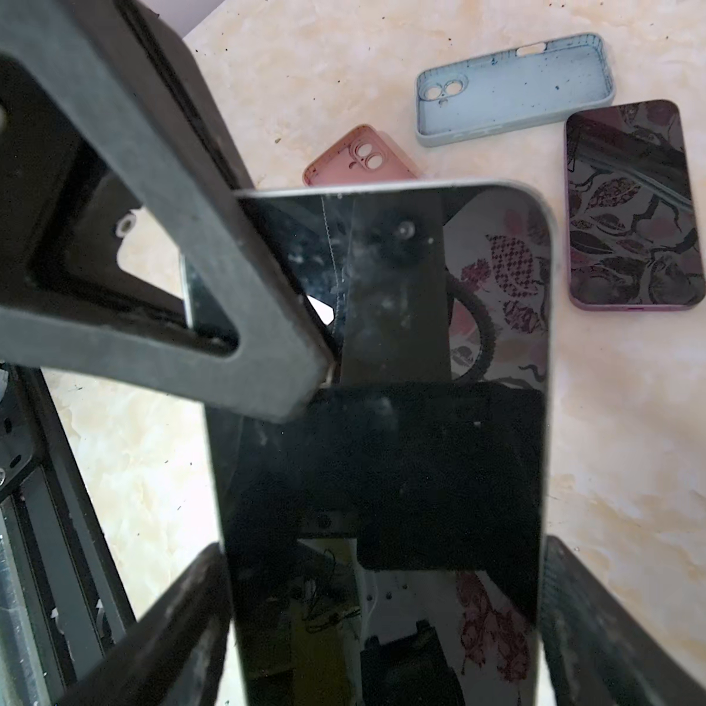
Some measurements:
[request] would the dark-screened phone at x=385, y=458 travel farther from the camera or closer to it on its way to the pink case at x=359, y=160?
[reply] Farther
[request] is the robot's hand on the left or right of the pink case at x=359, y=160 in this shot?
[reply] Right
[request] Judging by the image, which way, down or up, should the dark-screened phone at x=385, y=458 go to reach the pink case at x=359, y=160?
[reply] Up
